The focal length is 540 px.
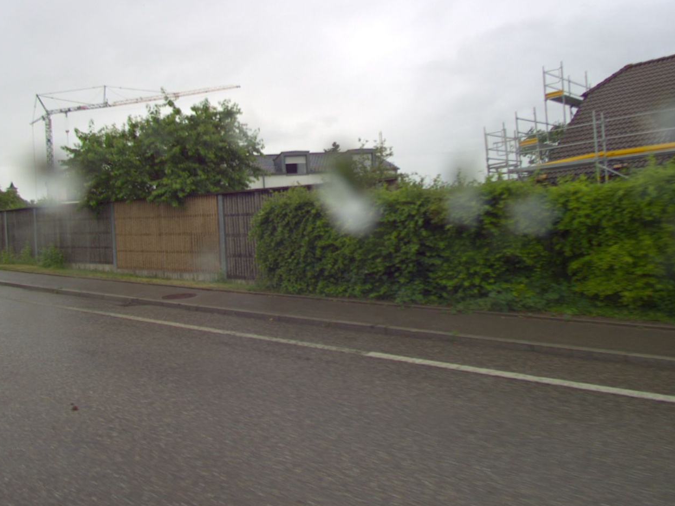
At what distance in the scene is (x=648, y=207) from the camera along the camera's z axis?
27.0 feet

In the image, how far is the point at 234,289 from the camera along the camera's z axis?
13.1m

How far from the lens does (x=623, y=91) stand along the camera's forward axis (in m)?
21.9

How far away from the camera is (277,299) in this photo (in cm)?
1123

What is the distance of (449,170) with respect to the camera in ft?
32.4

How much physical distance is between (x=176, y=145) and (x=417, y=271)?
32.2ft

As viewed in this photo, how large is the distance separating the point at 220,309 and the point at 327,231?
2632mm

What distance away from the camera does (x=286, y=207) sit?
11525 millimetres

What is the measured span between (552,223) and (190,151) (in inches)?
423

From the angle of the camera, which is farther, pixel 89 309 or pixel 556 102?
pixel 556 102

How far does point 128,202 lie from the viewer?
1726 centimetres

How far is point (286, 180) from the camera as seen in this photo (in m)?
36.9

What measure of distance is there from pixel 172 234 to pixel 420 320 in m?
9.20

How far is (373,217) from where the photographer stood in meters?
10.3

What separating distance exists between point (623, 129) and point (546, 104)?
3.50 meters

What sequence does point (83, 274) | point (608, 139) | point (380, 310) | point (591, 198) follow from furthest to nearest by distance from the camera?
point (608, 139) > point (83, 274) > point (380, 310) > point (591, 198)

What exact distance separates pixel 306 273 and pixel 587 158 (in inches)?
493

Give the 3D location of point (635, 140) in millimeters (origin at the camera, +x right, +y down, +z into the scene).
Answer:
(9500, -3569, 18809)

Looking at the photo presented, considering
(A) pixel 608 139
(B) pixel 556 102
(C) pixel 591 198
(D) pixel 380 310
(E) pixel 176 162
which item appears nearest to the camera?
(C) pixel 591 198

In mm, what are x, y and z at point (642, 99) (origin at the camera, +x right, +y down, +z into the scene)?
(10841, -5414, 20912)

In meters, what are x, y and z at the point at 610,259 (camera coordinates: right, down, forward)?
(3.97, 0.07, 8.61)

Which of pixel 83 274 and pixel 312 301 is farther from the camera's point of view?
pixel 83 274

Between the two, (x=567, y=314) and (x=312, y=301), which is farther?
(x=312, y=301)
